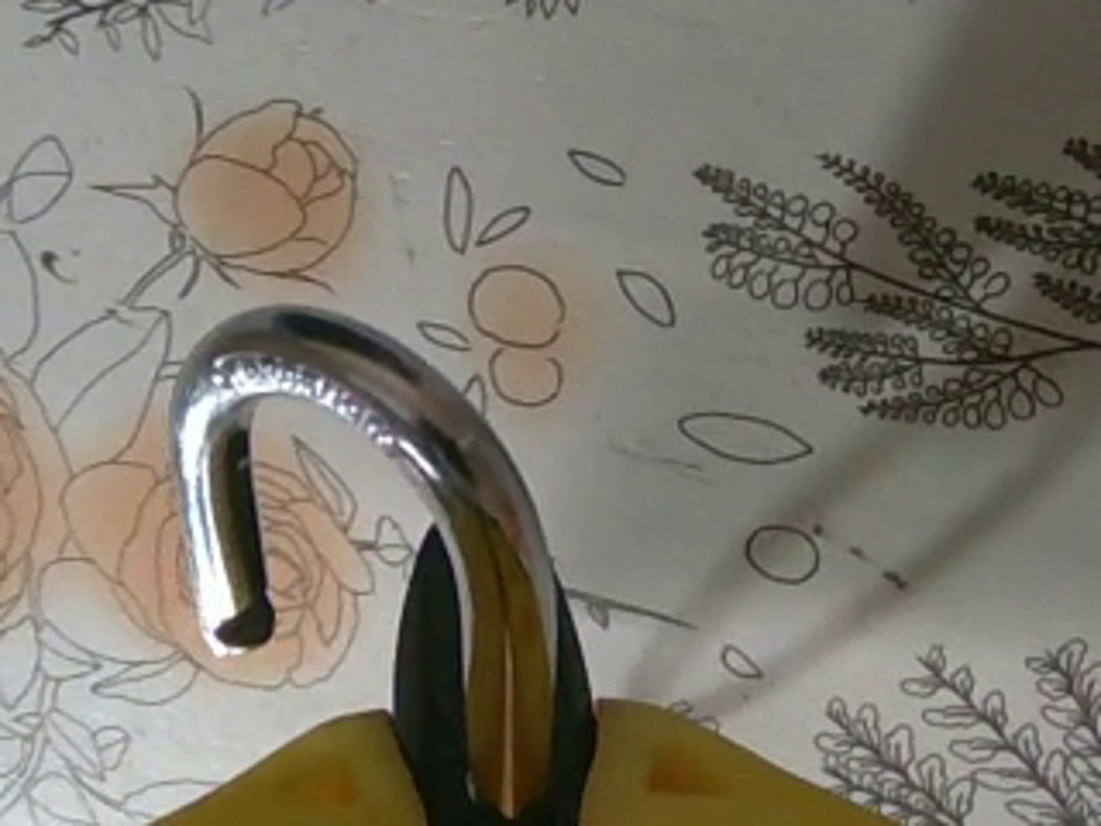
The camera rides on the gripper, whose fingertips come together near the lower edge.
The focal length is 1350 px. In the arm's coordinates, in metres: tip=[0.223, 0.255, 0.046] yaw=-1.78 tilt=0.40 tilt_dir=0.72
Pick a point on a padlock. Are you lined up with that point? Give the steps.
Padlock: pixel (483, 542)
Where the gripper would land: (608, 591)
Offset right in the picture ≈ 0.002 m
Offset up in the picture ≈ 0.021 m
Picture right, in the arm's axes = (cos(yaw), sin(yaw)) = (cos(-1.78), sin(-1.78)) = (-0.208, -0.978)
Picture up, in the arm's axes = (-sin(yaw), cos(yaw)) = (0.978, -0.208)
Move = offset right × picture right + offset up × picture up = 0.002 × (-0.208, -0.978) + 0.021 × (0.978, -0.208) = (0.020, -0.006) m
Goal = tip + move = (0.223, 0.255) + (0.020, -0.006) = (0.243, 0.249) m
Length of the move = √(0.020² + (-0.006)²) = 0.021 m
Lined up (within 0.02 m)? 0.021 ≥ 0.02, so no
